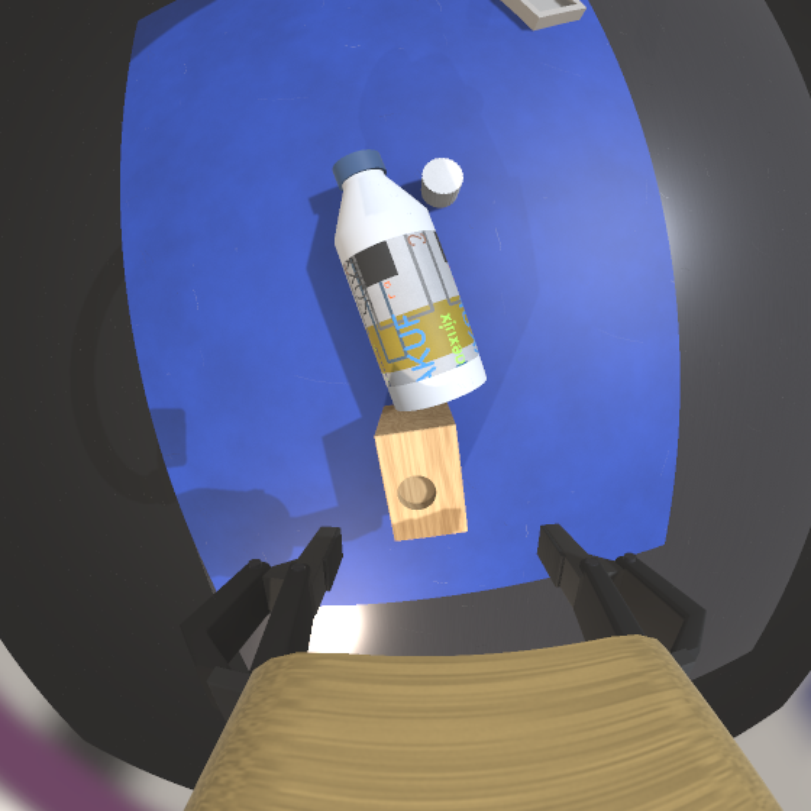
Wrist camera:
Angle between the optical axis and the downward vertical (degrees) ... 13 deg
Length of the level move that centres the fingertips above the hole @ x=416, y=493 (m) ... 0.010 m
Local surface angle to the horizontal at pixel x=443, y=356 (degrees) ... 15 deg
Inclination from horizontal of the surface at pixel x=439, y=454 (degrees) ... 0 deg
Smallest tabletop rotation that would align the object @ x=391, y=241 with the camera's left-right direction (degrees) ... 70 deg
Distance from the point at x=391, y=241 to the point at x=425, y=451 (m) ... 0.108 m
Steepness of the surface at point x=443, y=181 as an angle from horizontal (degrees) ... 0 deg
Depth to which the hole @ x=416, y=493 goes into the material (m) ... 0.008 m
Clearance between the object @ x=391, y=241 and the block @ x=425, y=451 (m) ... 0.005 m
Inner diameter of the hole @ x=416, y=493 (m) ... 0.021 m
